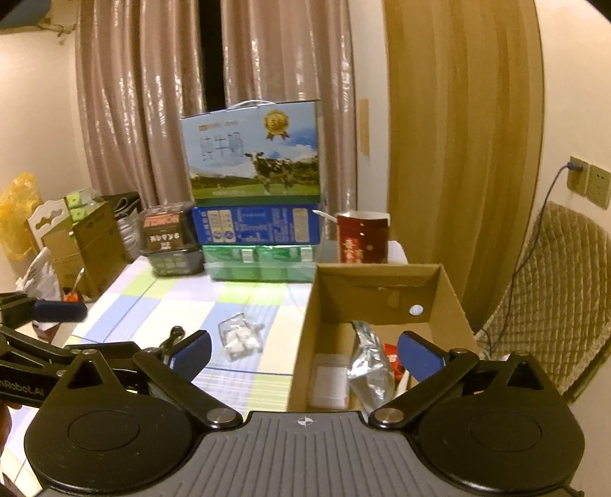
Prompt: Give the depth of the surface at (240, 154) relative to the camera. [cm] Answer in JSON.
Response: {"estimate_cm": 50.2}

Prompt: Camera distance of the surface at (255, 325) (cm)? Answer in JSON.
Response: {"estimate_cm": 53.6}

Prompt: Need depth of the surface at (273, 172) from the camera. [cm] Answer in JSON.
Response: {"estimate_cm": 51.4}

Prompt: camera to the surface at (360, 184) distance pls
[cm] Answer in JSON.
Response: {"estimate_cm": 136.4}

Prompt: Give me the depth of the surface at (116, 152). [cm] Answer in JSON.
Response: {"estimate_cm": 147.6}

Prompt: The surface at (436, 225) vs the surface at (256, 338): is the first one farther from the camera? Answer in JSON.
Response: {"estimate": true}

